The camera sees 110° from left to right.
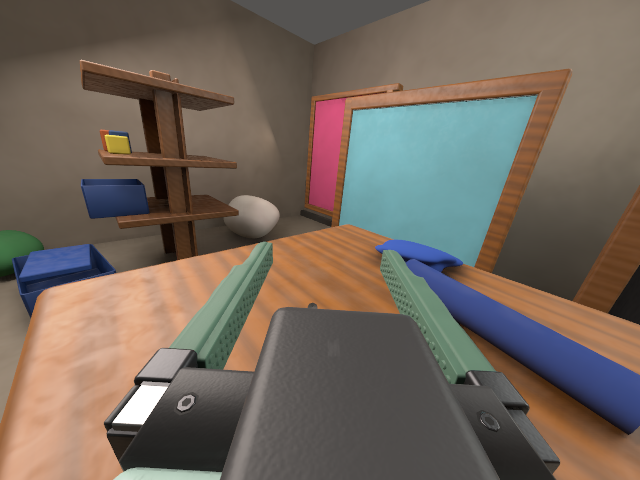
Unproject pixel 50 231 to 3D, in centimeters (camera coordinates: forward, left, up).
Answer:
(200.5, 239.8, 7.6)

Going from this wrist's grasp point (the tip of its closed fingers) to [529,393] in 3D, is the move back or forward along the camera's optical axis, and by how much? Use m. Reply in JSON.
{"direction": "forward", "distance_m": 0.098}

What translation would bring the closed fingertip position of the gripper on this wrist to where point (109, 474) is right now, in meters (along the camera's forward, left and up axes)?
(0.003, 0.165, -0.166)

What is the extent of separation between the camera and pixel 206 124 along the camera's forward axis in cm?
256.6

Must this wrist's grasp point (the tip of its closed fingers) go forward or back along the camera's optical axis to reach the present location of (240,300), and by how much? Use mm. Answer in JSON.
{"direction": "back", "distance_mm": 66}

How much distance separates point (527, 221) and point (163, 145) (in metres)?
2.83

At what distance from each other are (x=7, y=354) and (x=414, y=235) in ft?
7.46

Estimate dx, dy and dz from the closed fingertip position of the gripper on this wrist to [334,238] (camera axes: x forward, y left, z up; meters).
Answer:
(0.539, -0.040, 0.017)

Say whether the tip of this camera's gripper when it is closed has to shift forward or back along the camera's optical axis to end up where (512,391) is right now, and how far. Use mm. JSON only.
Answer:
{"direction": "back", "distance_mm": 102}

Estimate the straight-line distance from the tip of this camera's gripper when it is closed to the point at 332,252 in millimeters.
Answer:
436

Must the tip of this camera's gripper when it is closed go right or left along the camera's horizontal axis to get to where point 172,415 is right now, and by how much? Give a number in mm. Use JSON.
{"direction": "left", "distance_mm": 36}

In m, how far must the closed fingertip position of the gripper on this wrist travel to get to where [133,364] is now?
0.27

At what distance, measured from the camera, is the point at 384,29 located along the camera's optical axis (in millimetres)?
2436

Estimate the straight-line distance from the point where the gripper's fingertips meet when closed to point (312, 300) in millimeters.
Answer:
249

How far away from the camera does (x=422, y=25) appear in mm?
2175

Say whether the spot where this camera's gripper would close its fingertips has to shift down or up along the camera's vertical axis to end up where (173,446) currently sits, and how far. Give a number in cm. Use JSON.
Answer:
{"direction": "down", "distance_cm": 2.7}

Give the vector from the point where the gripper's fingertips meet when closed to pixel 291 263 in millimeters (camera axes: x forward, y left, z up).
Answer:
(354, 71, -42)

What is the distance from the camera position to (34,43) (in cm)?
165.9

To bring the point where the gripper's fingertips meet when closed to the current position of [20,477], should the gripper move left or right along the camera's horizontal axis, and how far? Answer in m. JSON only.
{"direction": "left", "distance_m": 0.226}

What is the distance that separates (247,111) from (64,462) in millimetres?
3273
